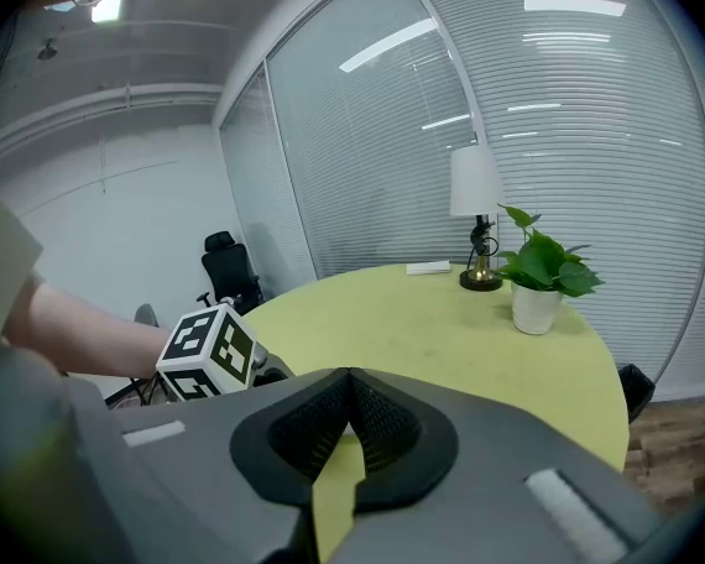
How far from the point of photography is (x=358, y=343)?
392 millimetres

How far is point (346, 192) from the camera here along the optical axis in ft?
3.030

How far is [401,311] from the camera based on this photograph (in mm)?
473

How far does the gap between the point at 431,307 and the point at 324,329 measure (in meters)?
0.277

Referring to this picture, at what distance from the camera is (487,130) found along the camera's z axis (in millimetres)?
454

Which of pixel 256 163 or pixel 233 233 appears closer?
pixel 256 163

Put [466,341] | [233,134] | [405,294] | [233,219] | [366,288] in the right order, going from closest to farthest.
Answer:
[466,341] → [405,294] → [366,288] → [233,134] → [233,219]

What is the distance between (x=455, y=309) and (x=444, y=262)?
29.6 cm

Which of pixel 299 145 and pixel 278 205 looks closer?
pixel 299 145

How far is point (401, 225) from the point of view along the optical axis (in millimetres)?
829

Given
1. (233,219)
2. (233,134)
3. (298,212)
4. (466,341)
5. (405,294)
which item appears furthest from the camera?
(233,219)

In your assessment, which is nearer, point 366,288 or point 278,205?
point 366,288

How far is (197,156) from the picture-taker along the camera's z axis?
146.1cm

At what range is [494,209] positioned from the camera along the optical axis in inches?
14.46

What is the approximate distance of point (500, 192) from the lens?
0.363 meters

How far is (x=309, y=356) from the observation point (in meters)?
0.378

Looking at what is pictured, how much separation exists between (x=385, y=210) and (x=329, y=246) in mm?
454

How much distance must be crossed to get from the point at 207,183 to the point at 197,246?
712mm

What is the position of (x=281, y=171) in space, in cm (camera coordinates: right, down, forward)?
(-50.2, -77.8, 114.3)

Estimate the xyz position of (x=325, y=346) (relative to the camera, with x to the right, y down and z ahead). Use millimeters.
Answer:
(-58, 144, 401)

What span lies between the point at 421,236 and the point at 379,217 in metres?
0.228

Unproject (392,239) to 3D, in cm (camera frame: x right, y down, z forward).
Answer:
(19.7, -20.7, 88.4)

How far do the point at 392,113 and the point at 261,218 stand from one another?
4.465 feet
